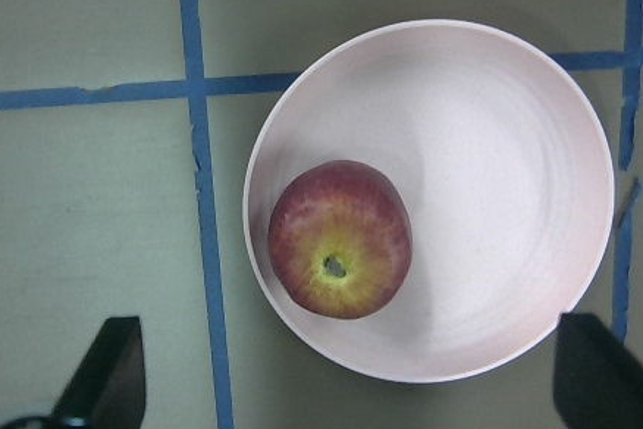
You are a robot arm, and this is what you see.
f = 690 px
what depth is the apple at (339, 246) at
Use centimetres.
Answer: 31.7cm
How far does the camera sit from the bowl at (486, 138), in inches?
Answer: 14.9in
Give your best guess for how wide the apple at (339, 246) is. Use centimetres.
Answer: 6.8cm
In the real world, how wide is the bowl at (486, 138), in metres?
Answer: 0.196m
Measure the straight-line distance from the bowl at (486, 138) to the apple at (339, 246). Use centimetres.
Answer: 11.7cm
